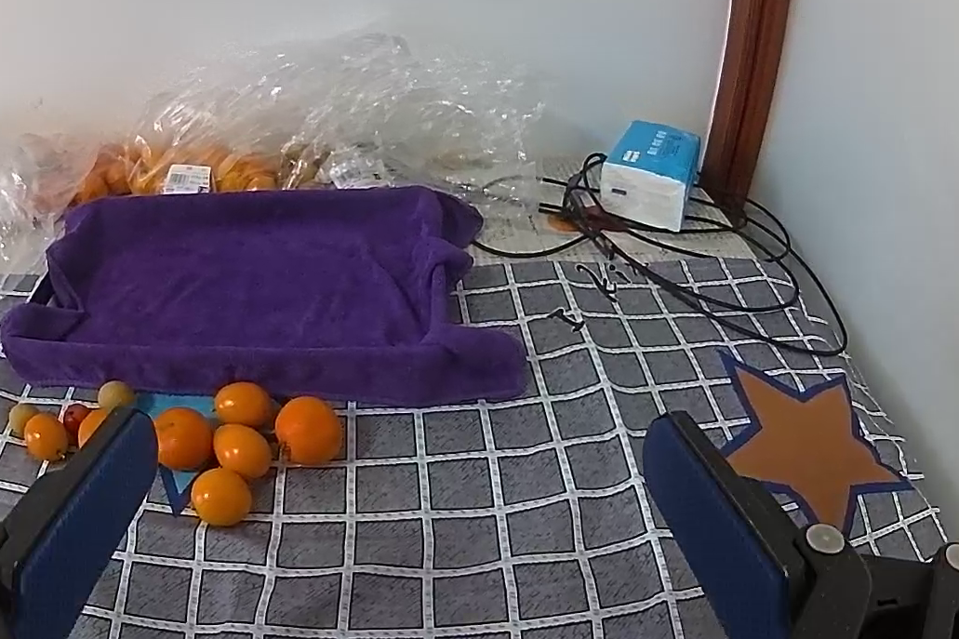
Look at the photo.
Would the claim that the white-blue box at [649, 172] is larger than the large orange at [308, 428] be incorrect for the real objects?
no
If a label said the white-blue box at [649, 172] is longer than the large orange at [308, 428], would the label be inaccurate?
no
